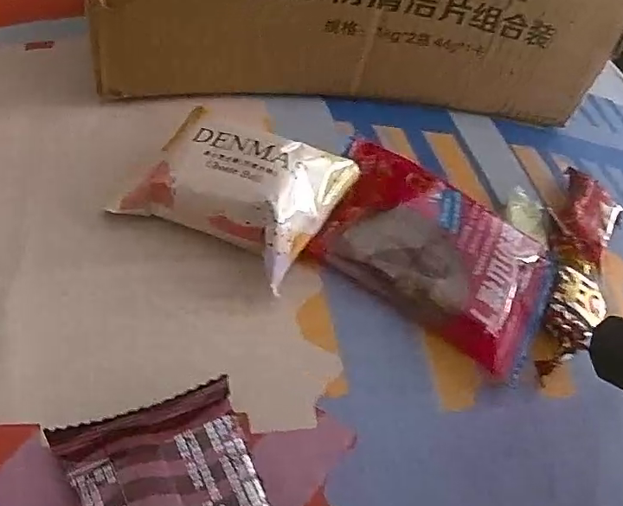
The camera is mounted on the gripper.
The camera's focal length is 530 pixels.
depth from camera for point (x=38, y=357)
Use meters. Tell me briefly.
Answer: Looking through the camera, point (x=38, y=357) is about 0.126 m away.
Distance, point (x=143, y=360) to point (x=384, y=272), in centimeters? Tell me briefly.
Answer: Point (x=384, y=272) lies at a distance from point (x=143, y=360) of about 7.4 cm.
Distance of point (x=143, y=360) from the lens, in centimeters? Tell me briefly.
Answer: Point (x=143, y=360) is at a depth of 13.2 cm.
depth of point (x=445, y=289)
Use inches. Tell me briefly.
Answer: Point (x=445, y=289) sits 6.2 in from the camera.
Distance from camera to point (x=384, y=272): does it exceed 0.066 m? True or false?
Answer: True
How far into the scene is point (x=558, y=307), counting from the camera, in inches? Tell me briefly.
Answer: Point (x=558, y=307) is at a depth of 6.5 in.
